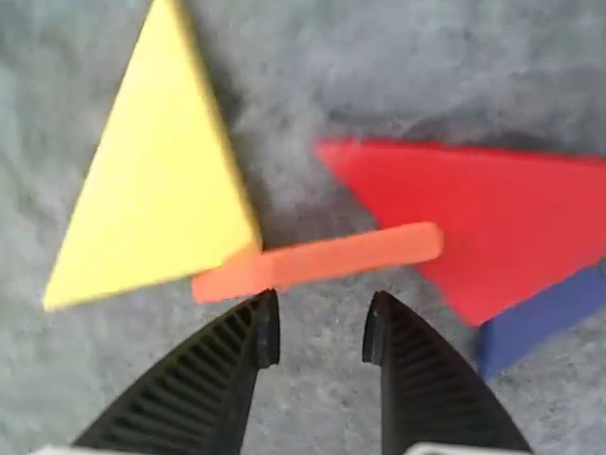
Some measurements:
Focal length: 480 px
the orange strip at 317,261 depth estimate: 0.13 metres
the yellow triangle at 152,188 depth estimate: 0.13 metres
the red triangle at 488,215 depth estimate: 0.13 metres
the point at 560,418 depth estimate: 0.17 metres
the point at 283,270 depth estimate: 0.14 metres
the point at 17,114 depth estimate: 0.13 metres
